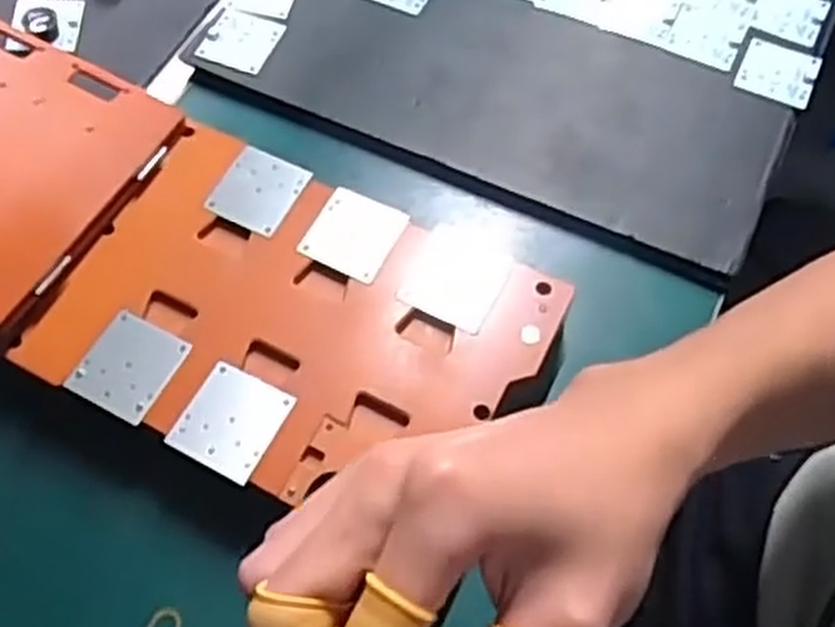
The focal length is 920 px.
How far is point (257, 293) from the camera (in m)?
0.468
